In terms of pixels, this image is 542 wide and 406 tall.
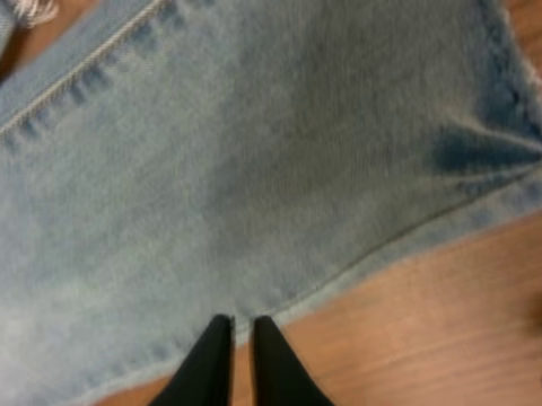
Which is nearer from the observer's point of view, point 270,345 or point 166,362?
point 270,345

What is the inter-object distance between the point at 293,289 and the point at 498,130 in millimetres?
104

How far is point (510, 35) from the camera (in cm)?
11.4

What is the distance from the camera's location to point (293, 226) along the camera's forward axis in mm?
155

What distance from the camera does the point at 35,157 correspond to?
0.14 m

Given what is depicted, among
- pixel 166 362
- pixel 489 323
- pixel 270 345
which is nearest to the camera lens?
pixel 270 345

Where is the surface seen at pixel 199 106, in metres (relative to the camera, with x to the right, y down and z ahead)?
(-0.026, -0.035, 0.130)

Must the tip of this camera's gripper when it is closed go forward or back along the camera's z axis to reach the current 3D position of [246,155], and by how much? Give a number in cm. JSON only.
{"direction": "forward", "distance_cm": 4.4}

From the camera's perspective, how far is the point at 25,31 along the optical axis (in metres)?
0.12

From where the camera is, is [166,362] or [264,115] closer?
[264,115]

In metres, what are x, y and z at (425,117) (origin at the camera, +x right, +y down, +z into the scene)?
(0.052, -0.029, 0.128)

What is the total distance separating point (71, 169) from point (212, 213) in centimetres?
6.2

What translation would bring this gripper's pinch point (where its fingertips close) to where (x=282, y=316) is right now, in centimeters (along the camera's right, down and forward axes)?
(1.4, 2.3, 9.1)

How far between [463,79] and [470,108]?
0.01 m

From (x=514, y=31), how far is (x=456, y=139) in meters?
0.04

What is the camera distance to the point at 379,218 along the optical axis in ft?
0.49

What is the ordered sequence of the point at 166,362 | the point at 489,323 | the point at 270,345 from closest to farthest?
the point at 270,345 → the point at 489,323 → the point at 166,362

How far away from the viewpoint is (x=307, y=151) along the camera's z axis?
13.7 cm

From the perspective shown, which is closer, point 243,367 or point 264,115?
point 264,115

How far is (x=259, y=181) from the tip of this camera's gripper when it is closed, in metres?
0.07

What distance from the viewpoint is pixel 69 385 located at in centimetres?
23.4

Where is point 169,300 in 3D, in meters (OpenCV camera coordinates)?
(-0.052, 0.050, 0.183)

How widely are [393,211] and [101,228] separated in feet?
0.41

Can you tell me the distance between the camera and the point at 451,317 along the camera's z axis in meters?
0.18

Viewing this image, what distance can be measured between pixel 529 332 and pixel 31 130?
0.24m

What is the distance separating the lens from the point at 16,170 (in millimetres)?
147

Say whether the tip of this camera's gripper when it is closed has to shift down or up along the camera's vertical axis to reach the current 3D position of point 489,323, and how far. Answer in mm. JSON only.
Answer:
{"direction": "down", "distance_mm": 22}
